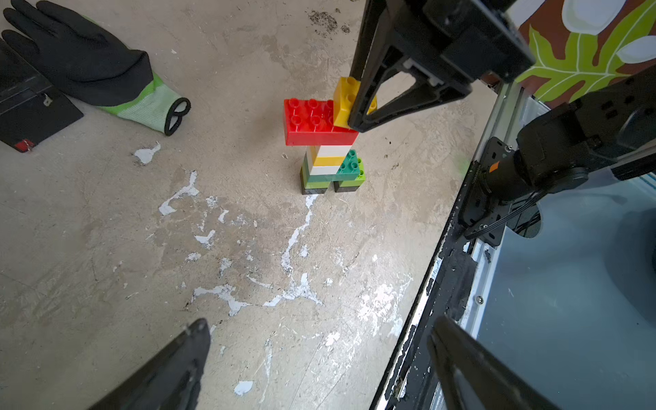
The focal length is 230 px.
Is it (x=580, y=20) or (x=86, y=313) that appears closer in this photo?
(x=86, y=313)

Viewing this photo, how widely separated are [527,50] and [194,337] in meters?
0.183

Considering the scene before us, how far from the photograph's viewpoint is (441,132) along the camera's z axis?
16.62 inches

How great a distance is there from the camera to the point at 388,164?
36.7 centimetres

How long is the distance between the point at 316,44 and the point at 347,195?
0.277 metres

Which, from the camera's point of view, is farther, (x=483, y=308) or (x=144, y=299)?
(x=483, y=308)

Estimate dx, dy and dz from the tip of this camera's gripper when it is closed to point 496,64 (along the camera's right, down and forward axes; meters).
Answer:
(0.081, -0.111, 0.013)

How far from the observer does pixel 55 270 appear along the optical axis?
0.227 meters

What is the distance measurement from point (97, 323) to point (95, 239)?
7.9 cm

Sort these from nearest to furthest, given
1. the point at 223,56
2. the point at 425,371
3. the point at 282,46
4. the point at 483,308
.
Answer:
the point at 425,371 < the point at 483,308 < the point at 223,56 < the point at 282,46

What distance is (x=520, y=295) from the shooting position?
34.3 centimetres

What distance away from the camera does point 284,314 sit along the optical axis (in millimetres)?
262

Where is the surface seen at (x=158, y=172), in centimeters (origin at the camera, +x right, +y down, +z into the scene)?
(-20.3, -3.3, 28.0)

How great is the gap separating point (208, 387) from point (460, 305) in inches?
12.36

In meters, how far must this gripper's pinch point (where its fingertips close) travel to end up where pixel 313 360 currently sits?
0.197

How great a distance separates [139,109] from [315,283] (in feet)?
0.971

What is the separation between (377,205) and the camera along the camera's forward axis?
0.338 meters

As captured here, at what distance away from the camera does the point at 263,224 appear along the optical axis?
0.290 meters

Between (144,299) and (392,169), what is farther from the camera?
(392,169)

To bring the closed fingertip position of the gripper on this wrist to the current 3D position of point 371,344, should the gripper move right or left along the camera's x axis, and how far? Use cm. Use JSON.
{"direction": "right", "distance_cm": 5.5}

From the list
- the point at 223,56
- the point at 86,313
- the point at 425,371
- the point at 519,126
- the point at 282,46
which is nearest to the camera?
the point at 86,313

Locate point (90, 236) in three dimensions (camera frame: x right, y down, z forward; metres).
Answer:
(-0.248, 0.036, 0.243)

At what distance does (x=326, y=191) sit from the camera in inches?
12.83

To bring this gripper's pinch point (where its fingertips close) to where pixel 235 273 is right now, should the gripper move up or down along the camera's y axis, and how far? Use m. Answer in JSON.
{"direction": "down", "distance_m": 0.027}

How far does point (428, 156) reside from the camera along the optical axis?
394mm

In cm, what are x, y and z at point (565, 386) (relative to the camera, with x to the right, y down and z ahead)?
(32.8, 23.7, 31.3)

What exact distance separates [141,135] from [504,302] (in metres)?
0.536
